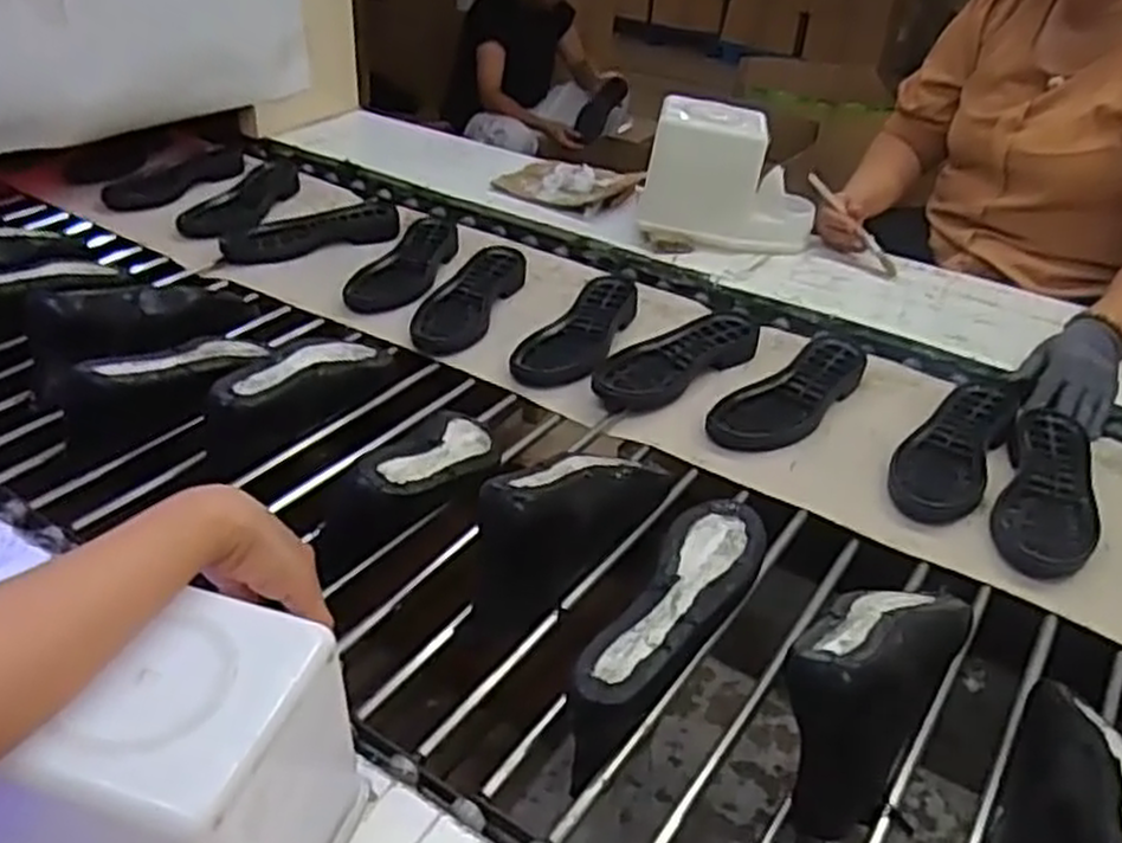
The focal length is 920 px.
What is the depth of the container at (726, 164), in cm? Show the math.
Edges: (646, 174), (815, 205)
Real span ~ 24.6 cm
Span in the image = sqrt((815 - 646)**2 + (205 - 174)**2) = 172 px
Depth = focal length * real span / span in the image = 920 * 24.6 / 172 = 131.6 cm
